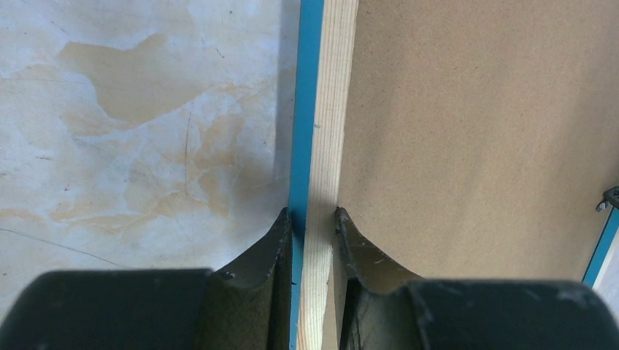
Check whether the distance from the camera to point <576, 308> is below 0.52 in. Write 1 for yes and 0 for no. 0
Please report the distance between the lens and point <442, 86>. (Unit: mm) 159
